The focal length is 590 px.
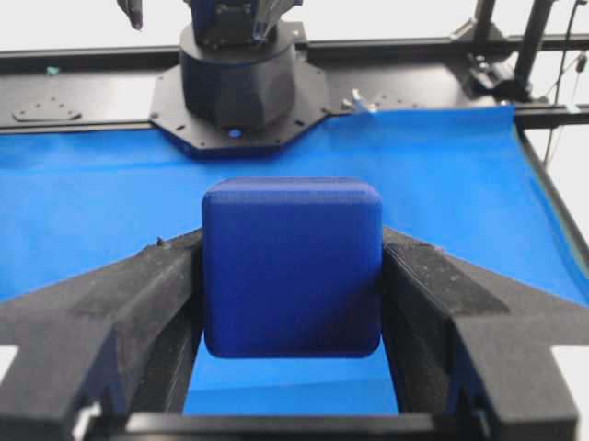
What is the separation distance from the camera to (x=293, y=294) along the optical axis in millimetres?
130

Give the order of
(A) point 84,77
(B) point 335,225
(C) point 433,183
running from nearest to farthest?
(B) point 335,225
(C) point 433,183
(A) point 84,77

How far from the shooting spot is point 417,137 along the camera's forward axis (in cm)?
64.6

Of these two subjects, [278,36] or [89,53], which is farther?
[89,53]

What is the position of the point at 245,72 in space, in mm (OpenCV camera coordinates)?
(-40, -146, 591)

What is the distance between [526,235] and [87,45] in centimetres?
61.8

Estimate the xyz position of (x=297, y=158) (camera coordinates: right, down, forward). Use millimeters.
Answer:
(14, -62, 627)

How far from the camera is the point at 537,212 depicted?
571mm

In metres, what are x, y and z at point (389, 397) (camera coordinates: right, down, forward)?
(0.078, 0.135, 0.436)

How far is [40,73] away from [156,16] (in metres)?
0.213

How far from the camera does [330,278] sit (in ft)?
0.426

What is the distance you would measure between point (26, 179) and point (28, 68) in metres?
0.236

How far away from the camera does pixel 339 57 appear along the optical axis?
78.4 centimetres

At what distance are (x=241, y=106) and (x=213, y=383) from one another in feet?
0.978

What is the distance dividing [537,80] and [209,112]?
1.401ft

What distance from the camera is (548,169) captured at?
619 millimetres

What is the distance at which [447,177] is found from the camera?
0.608 meters

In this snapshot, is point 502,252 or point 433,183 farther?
point 433,183

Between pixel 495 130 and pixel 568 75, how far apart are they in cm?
18.7

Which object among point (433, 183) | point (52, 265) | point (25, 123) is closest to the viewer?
point (52, 265)

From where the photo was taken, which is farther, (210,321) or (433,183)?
(433,183)

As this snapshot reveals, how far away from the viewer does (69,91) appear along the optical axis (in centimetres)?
72.9

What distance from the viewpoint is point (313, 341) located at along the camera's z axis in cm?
13.2
